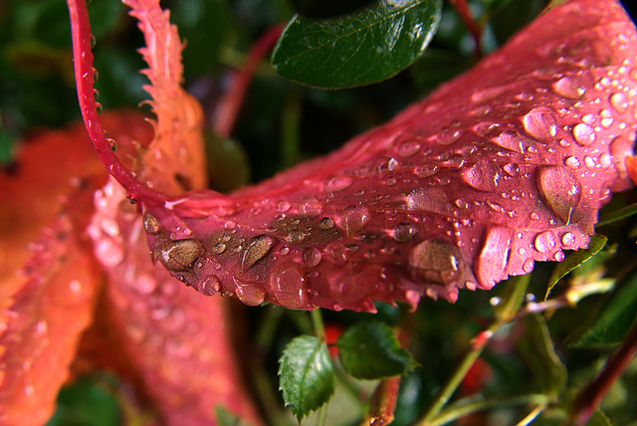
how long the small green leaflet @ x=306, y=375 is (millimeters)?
11 millimetres.
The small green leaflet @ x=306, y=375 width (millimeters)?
7 millimetres.
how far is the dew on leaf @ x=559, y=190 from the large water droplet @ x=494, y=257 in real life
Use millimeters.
10 millimetres.
